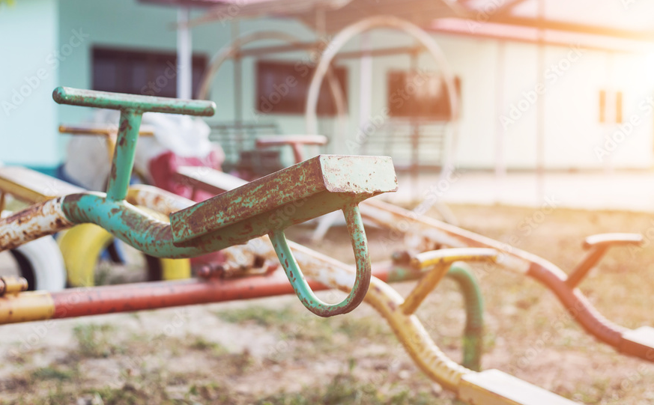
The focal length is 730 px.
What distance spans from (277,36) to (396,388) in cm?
574

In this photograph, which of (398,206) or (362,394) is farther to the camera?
(398,206)

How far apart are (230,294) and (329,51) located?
446 centimetres

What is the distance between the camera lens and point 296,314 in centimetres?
383

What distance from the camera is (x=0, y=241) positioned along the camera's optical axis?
164 centimetres

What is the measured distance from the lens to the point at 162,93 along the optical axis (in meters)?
11.9

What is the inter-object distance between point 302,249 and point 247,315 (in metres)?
1.92

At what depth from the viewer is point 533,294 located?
4262 millimetres

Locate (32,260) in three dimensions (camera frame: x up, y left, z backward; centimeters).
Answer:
(-24, 121, -300)

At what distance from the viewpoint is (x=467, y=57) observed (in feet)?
51.0

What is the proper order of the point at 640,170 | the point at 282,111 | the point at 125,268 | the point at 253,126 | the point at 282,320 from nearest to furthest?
1. the point at 282,320
2. the point at 125,268
3. the point at 253,126
4. the point at 282,111
5. the point at 640,170

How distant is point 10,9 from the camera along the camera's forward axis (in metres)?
11.2

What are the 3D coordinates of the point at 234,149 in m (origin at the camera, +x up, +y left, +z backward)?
(0.48, 0.84, -6.59)

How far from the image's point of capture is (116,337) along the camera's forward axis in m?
3.33

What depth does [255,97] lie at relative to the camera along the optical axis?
1300 centimetres

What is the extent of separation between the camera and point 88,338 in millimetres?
3197

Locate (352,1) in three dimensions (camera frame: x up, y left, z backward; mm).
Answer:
(2030, -258, -7367)

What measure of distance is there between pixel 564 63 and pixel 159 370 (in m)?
14.6

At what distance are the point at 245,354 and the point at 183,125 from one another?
1.63 m

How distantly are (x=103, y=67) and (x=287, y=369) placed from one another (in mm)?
9449

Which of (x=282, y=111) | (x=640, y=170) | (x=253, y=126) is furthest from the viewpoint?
(x=640, y=170)

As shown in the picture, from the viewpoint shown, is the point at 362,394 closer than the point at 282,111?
Yes

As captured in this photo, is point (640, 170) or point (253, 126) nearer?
point (253, 126)
